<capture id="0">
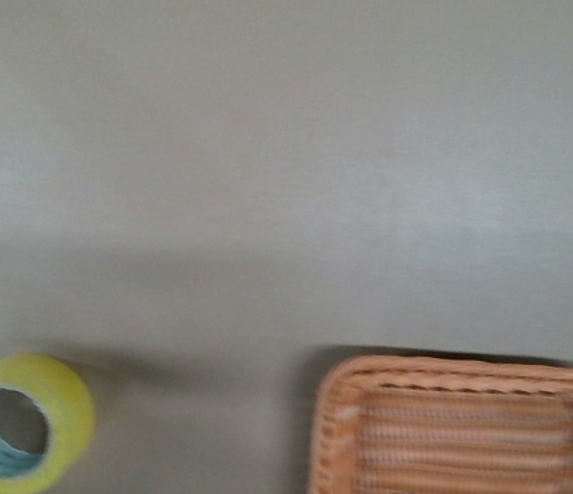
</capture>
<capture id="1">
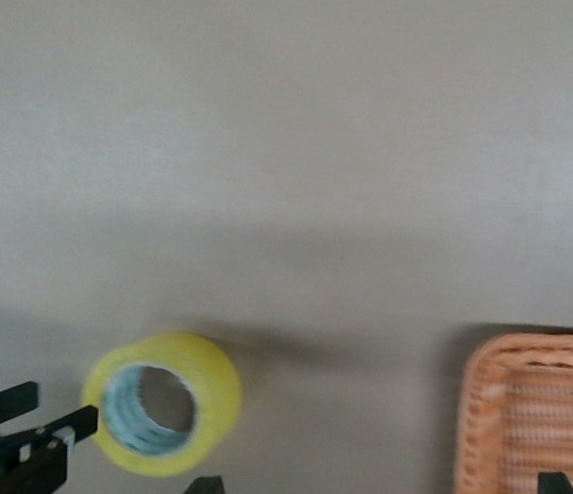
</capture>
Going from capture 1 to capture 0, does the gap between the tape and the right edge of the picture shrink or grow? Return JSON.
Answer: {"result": "grow"}
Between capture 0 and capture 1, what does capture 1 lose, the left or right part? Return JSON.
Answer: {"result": "right"}
